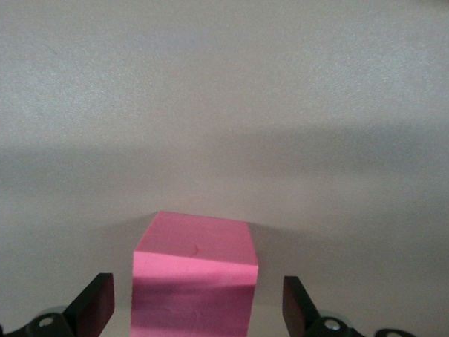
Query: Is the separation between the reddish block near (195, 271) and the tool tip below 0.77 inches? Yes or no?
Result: No.
